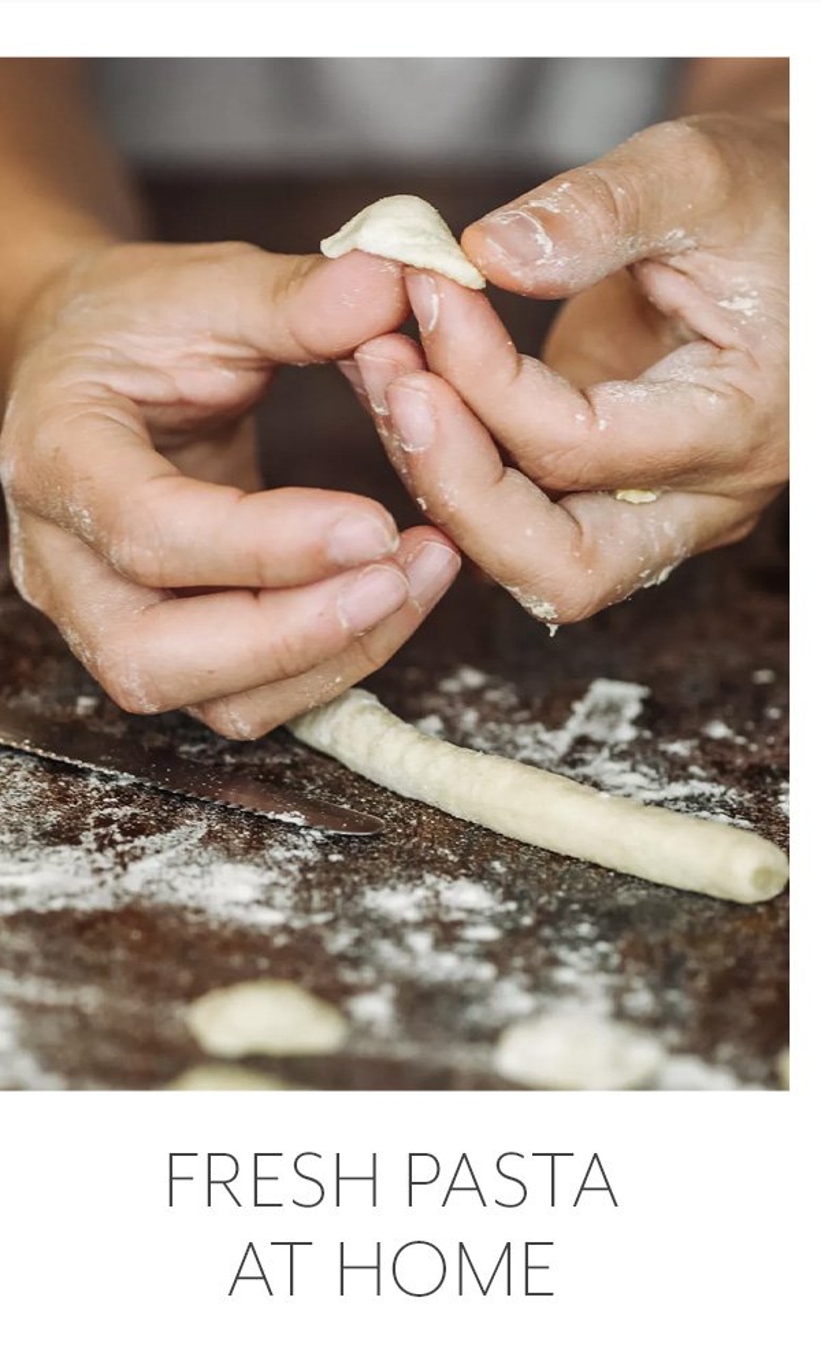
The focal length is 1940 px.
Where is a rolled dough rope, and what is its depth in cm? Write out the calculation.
Location: (543, 807)
Edges: (293, 721), (782, 885)
Size in the image = √((782 - 293)² + (885 - 721)²) = 516 px
Physical size ≈ 12.0 cm
Depth = focal length × physical size / size in the image = 1940 × 12.0 / 516 = 45.1 cm
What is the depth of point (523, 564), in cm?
46.3
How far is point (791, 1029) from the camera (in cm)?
40.1
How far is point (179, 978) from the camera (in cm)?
40.8
